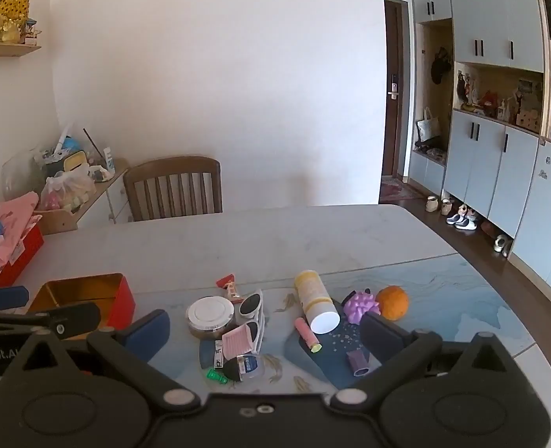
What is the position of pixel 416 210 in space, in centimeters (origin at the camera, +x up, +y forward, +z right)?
(14.6, 253.0, 133.2)

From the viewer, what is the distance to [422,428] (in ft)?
0.13

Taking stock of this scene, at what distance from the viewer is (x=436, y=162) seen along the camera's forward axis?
8.331 ft

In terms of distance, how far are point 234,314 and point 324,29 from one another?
4.240ft

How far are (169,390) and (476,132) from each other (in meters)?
2.63

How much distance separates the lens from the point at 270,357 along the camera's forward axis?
367 millimetres

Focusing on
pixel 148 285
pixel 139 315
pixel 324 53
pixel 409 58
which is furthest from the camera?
pixel 409 58

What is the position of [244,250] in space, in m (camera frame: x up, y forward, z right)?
(-0.055, 0.609, -0.065)

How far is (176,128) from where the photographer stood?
4.059 ft

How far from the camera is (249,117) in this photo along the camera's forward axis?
1276 mm

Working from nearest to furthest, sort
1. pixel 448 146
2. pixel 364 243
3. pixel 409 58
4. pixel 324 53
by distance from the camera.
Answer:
pixel 364 243 < pixel 324 53 < pixel 448 146 < pixel 409 58

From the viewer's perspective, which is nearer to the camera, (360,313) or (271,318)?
(360,313)

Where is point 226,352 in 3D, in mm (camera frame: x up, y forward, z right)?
(-174, 368, -67)

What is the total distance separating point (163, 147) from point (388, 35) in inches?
108.31

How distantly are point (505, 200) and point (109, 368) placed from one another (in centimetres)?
244.7

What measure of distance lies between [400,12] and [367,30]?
6.711ft

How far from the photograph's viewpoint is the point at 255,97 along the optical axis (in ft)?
4.06

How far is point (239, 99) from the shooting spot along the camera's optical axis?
4.035 feet

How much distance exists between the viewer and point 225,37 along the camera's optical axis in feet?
3.57

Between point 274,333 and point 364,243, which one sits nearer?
point 274,333

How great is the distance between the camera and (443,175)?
2.46 m

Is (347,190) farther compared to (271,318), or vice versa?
(347,190)

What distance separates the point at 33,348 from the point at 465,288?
60.8 centimetres
